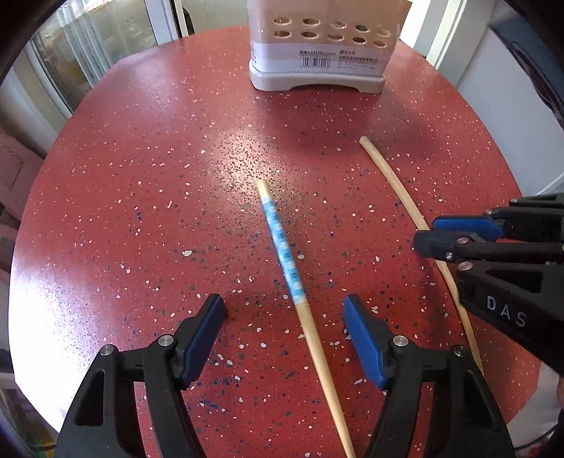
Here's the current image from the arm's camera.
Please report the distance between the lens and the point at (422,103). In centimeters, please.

Roughly 19.7 centimetres.

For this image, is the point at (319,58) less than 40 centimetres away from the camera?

Yes.

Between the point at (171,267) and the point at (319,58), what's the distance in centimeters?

Roughly 22.0 centimetres.

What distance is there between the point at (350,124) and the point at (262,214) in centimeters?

Roughly 12.0 centimetres.

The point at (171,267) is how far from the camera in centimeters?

Roughly 12.7 centimetres.

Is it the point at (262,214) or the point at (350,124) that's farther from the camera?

The point at (350,124).

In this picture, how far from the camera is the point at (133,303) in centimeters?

Roughly 11.8 centimetres.

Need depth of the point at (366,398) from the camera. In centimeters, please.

Roughly 10.1 centimetres.

